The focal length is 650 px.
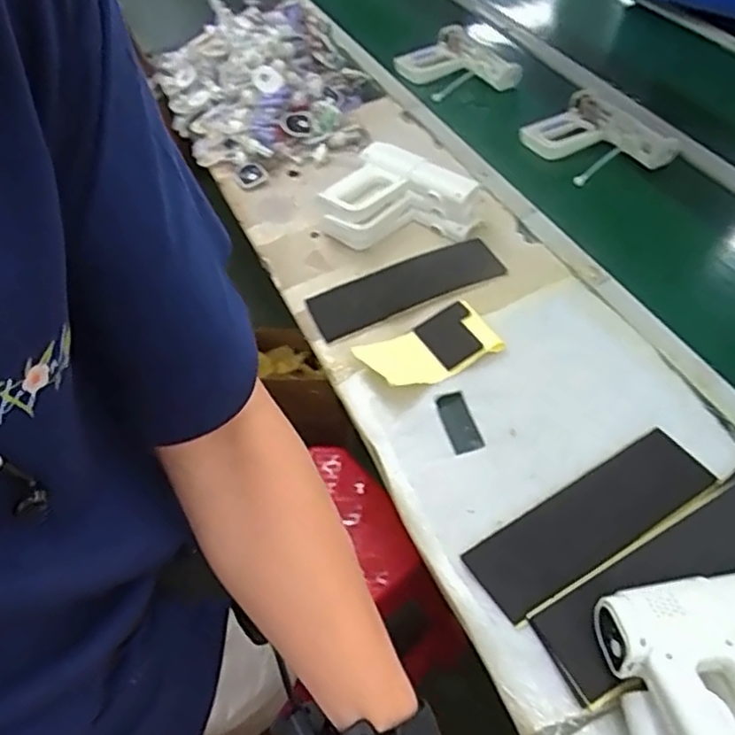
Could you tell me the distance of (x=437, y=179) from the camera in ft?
3.471

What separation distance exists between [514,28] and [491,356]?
1.059 m

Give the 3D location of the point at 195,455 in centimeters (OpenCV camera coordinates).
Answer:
(-9.6, 4.9, 36.0)

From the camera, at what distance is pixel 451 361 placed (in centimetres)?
93.3

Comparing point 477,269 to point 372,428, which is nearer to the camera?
point 372,428

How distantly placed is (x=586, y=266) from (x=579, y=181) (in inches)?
8.52

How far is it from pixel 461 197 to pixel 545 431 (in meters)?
0.414

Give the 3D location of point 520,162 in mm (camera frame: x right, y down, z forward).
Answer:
(287, -385, 1216)

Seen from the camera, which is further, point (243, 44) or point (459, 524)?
point (243, 44)

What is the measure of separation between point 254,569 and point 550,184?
0.974 metres

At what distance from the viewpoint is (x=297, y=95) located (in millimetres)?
1282

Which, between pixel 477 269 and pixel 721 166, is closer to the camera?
pixel 477 269

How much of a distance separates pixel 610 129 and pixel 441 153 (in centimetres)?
31.1

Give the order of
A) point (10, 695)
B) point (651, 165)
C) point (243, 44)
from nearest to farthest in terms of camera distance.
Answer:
point (10, 695) → point (651, 165) → point (243, 44)

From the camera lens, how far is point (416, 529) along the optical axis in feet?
2.491

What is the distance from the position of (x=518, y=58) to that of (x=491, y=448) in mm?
994

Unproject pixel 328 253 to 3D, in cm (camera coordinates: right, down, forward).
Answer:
(-6.7, -19.3, 109.8)

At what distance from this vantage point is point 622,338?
0.922 meters

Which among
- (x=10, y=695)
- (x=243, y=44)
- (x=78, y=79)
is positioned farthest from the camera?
(x=243, y=44)

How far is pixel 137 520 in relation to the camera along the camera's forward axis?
351 millimetres

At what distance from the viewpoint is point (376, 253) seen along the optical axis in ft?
3.612

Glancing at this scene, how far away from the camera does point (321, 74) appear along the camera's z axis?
1351 mm

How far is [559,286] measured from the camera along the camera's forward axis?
1001mm
